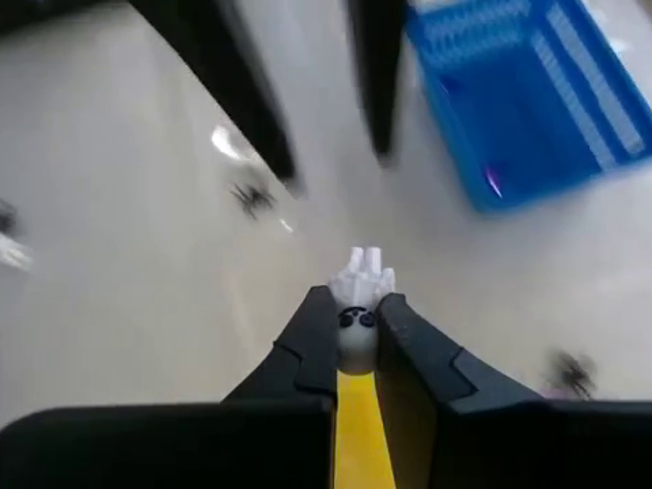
### If I'm looking through this camera, how far away is point [175, 63]? A rough figure will do.
Looks like 38 centimeters.

### Estimate, in the real 3D scene, the distance from point [389, 207] to the white trinket @ [360, 288]. A rough figure will do.
Estimated: 22 centimeters.

### How far into the scene is the white trinket @ [360, 288], counting from the camera? A rough figure will do.
Looks like 10 centimeters.

### depth from camera for point [144, 383]
A rough figure will do.
It's roughly 30 centimeters from the lens.

### Looking at this photo, what's the depth of point [390, 242]? A rough figure will do.
Approximately 31 centimeters.

### Camera-wise, point [175, 246] or point [360, 321], which is closer?
Closer: point [360, 321]

